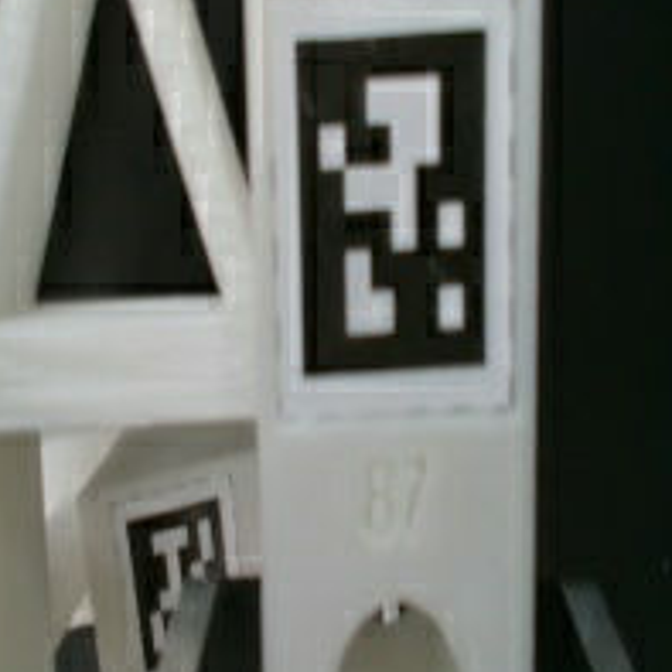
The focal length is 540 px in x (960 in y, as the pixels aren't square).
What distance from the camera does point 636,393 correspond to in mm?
218

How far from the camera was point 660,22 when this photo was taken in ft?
0.66

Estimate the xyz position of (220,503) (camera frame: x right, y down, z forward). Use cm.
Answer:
(-2.6, 2.1, 11.9)

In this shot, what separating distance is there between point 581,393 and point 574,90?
68mm

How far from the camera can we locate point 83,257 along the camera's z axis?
212 mm

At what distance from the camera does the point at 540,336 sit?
0.21 m

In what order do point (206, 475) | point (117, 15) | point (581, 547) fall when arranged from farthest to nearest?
point (581, 547), point (117, 15), point (206, 475)

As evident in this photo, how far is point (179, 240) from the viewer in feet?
0.69

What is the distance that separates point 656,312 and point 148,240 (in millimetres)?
202

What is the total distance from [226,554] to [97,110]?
0.13m

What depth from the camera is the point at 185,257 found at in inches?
8.35

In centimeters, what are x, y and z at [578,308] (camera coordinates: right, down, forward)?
(9.7, -0.6, 21.4)

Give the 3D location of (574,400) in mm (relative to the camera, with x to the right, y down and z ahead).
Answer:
(97, 15, 218)

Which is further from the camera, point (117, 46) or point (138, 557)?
point (117, 46)

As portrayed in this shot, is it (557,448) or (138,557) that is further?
(557,448)

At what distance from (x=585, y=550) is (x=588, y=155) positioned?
9.2cm

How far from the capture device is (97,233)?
0.694 feet

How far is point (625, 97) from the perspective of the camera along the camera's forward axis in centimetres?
20.5

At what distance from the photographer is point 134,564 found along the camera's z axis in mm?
121

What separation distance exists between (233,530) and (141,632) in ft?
0.08

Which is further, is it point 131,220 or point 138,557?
point 131,220

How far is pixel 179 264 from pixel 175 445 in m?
0.10

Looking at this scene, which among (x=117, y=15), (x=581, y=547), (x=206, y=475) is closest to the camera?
(x=206, y=475)
